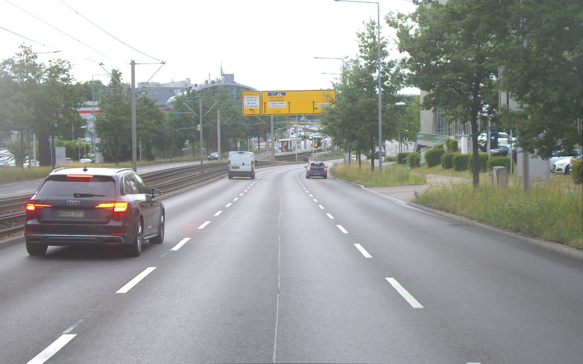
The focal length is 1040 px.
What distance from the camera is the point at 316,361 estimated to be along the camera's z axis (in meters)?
8.10

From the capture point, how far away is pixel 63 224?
49.2ft

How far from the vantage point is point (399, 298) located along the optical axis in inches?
470

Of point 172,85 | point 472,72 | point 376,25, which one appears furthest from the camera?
point 376,25

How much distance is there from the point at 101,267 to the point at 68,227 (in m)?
0.76

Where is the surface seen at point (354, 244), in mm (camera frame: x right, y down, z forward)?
(1225, 1241, 19664)

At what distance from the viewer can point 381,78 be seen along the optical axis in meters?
69.4

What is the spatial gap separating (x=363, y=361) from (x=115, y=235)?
7538 mm

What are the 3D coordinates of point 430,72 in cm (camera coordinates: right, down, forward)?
(435, -323, 3208)

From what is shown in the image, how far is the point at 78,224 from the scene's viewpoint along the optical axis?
15006mm

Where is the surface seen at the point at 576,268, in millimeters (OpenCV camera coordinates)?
(4235, 1320, 15353)

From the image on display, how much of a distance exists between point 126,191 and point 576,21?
9356mm

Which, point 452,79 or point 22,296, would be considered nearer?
point 22,296

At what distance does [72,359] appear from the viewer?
8.07m

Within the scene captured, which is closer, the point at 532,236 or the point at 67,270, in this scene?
the point at 67,270

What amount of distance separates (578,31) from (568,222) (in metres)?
4.87

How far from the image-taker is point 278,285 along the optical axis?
13067 mm

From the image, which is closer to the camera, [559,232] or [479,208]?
[559,232]

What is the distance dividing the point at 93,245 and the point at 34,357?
6881mm

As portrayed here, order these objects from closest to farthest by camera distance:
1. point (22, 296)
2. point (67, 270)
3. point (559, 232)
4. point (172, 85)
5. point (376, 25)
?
point (22, 296) → point (67, 270) → point (559, 232) → point (172, 85) → point (376, 25)

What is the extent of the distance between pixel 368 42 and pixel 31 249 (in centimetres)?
5700

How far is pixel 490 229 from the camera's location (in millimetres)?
24173

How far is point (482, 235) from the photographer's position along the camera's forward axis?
2225cm
